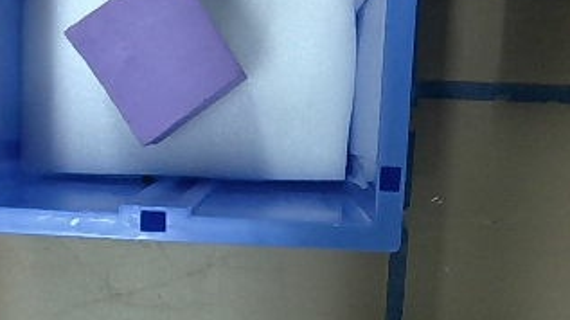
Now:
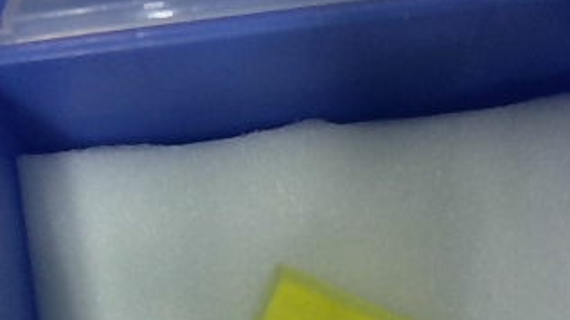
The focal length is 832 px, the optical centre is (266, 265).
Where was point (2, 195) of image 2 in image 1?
out of view
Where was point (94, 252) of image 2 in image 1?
out of view
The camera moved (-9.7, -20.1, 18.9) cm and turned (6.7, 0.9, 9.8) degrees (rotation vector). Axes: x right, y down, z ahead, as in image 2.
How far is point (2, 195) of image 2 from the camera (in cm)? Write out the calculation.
Match in image 1: out of view, so can't triangulate
Depth ≈ 22.2 cm
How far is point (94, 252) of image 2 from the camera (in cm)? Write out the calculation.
Match in image 1: out of view, so can't triangulate
Depth ≈ 23.9 cm
